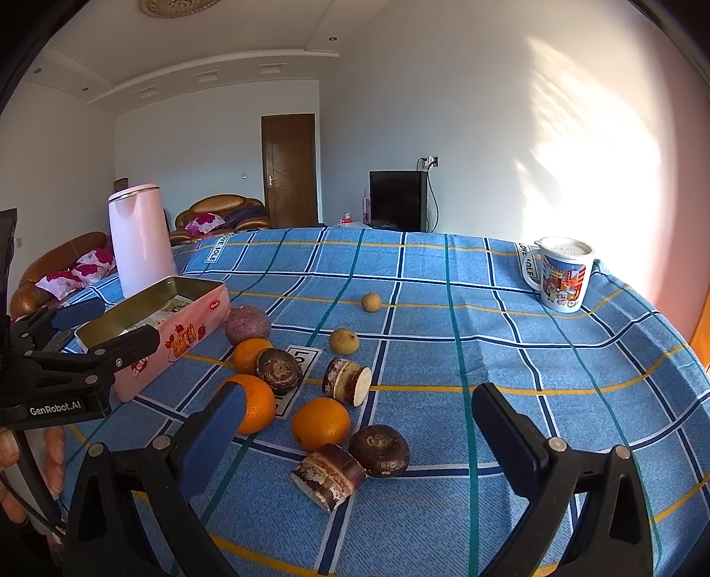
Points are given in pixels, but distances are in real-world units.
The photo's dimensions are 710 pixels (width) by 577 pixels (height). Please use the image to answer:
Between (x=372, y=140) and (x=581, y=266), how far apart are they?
2.54m

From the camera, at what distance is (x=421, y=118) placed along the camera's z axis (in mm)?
1541

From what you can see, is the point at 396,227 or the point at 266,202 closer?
the point at 396,227

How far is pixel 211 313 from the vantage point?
30.0 centimetres

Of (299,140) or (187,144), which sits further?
(299,140)

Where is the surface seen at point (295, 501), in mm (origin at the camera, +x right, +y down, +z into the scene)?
(-38, 119, 131)

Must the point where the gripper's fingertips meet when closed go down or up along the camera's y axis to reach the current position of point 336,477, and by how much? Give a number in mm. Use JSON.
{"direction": "down", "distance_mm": 54}

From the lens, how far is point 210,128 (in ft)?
10.05

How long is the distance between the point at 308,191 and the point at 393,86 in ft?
9.02

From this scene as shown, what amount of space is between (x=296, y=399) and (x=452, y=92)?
5.821 ft

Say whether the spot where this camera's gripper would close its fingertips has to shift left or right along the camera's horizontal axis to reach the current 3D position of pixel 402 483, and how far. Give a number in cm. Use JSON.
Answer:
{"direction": "right", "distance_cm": 2.6}

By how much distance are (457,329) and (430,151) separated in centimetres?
169.6

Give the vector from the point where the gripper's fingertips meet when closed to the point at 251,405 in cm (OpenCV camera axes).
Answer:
(-7.4, 3.2, 3.8)

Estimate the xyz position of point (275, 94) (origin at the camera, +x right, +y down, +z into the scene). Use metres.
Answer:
(-1.314, -3.374, 3.239)

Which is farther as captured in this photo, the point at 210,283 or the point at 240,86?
the point at 240,86

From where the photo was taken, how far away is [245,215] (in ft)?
10.80

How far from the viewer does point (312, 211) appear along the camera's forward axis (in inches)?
172.54

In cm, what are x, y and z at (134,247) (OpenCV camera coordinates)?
(-42.1, -11.0, 37.7)

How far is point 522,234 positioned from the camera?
109.1cm

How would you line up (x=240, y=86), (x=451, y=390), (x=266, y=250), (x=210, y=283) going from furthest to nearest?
(x=240, y=86) > (x=266, y=250) > (x=210, y=283) > (x=451, y=390)

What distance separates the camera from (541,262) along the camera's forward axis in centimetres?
34.4

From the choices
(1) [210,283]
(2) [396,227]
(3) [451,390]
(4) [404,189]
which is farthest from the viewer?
(2) [396,227]

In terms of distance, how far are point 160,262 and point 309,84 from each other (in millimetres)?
4612

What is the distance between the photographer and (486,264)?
16.66 inches

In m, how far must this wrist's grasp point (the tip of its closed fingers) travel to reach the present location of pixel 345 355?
0.14

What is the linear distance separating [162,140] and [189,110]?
2.069ft

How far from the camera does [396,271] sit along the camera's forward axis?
0.44 m
